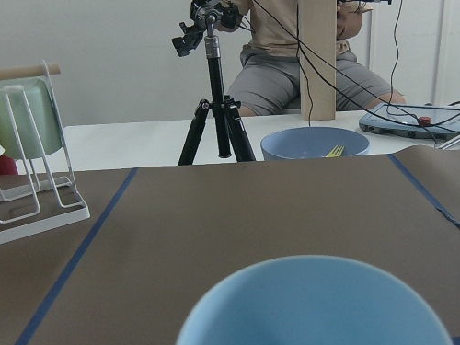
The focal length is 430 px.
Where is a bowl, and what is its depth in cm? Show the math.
Pixel: (301, 143)
Endpoints: (261, 145), (366, 138)
Size in pixels = √((366 - 261)² + (145 - 138)²) = 105 px
True size ≈ 19.2 cm
Distance from the camera = focal length · true size / size in pixels = 430 · 19.2 / 105 = 78.6 cm
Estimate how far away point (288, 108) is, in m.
1.579
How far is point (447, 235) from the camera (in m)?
0.448
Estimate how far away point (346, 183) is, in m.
0.581
